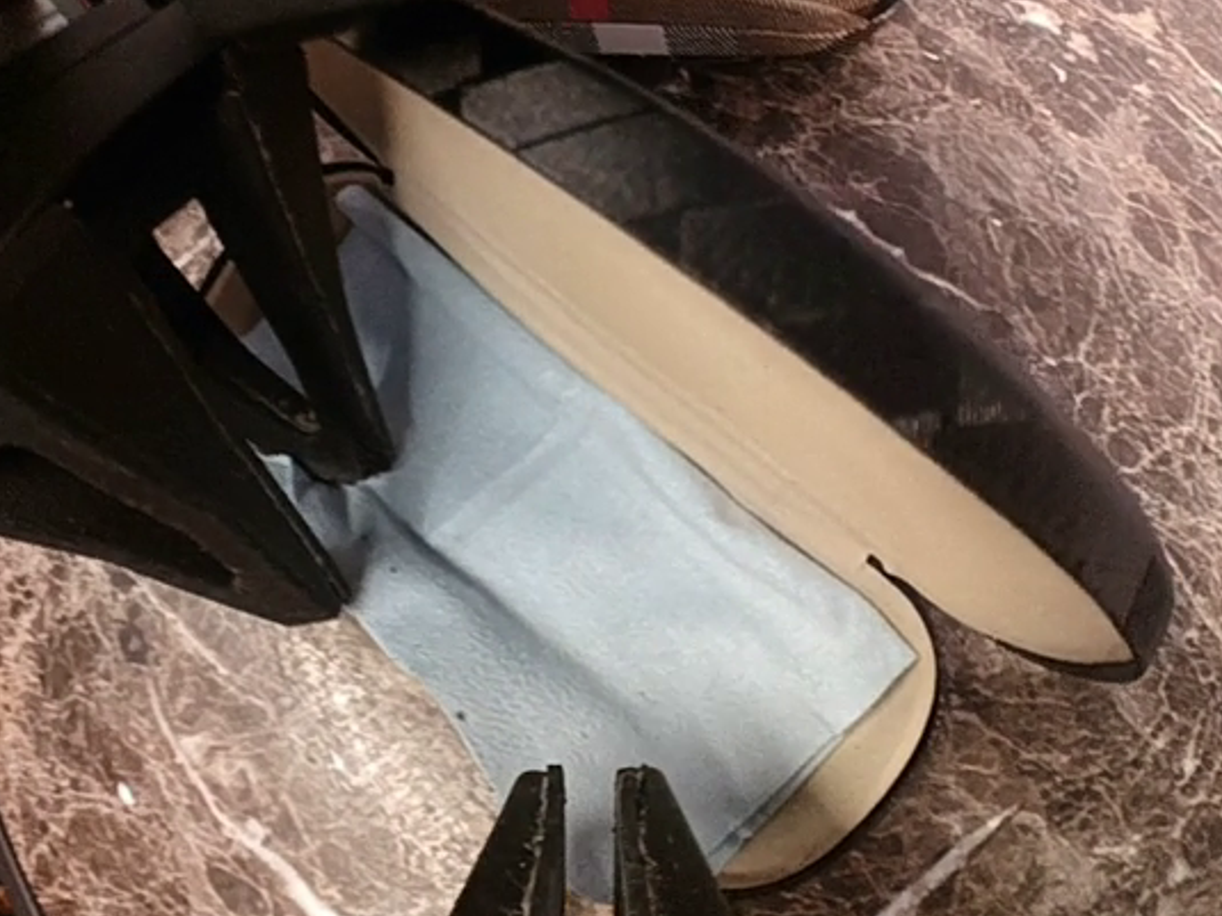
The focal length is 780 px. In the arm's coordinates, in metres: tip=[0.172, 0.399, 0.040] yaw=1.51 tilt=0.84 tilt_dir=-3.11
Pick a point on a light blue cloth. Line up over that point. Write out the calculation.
Light blue cloth: pixel (599, 617)
Going straight down, the gripper lands at: (607, 782)
Offset right in the picture ~ -0.002 m
Offset up in the picture ~ 0.028 m
Picture right, in the arm's axes = (cos(yaw), sin(yaw)) = (cos(1.51), sin(1.51)) = (0.061, 0.998)
Picture up, in the arm's axes = (-sin(yaw), cos(yaw)) = (-0.998, 0.061)
Move = offset right * picture right + offset up * picture up = -0.002 * (0.061, 0.998) + 0.028 * (-0.998, 0.061) = (-0.028, 0.000) m
Target = tip + move = (0.172, 0.399) + (-0.028, 0.000) = (0.144, 0.399) m
Length of the move = sqrt((-0.028)**2 + 0.000**2) = 0.028 m
Lined up before moving (within 0.02 m)? 0.028 >= 0.02, so no
